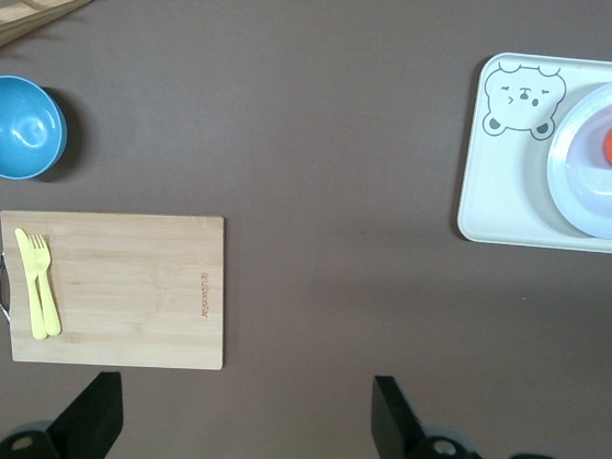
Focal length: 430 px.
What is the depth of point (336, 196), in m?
0.625
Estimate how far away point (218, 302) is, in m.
0.640
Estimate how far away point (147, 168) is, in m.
0.620
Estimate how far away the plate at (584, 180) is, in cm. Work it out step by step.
Physical size ≈ 19.4 cm
Opposite edges: (584, 96), (584, 232)
Size in the image = 232 - 96 = 136 px
Depth = focal length · physical size / size in the image = 430 · 19.4 / 136 = 61.3 cm
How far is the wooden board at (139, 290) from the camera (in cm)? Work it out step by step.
Physical size ≈ 32.4 cm
Opposite edges: (10, 286), (222, 293)
Size in the image = √((222 - 10)² + (293 - 286)²) = 212 px
Depth = focal length · physical size / size in the image = 430 · 32.4 / 212 = 65.7 cm
